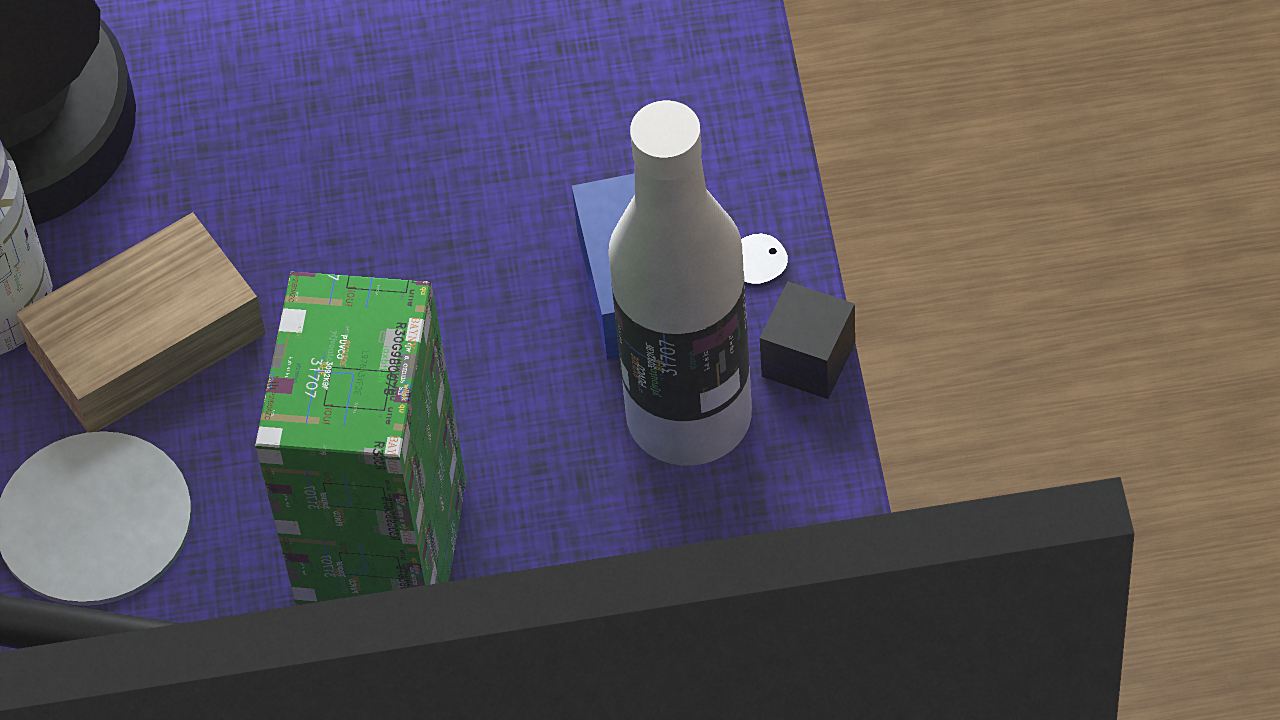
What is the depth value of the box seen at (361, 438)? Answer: Seen from the camera, the box seen at (361, 438) lies at a depth of 5.8 ft.
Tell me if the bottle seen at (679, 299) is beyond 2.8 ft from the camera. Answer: Yes.
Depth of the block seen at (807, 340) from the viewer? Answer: From the look of it, the block seen at (807, 340) is 6.4 ft from the camera.
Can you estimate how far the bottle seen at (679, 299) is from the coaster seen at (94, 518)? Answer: From the coaster seen at (94, 518) to the bottle seen at (679, 299) it is 1.0 ft.
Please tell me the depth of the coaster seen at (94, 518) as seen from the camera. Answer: From where the picture was taken, the coaster seen at (94, 518) is about 6.4 ft away.
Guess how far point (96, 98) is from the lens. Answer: From the lens, point (96, 98) is about 6.7 ft away.
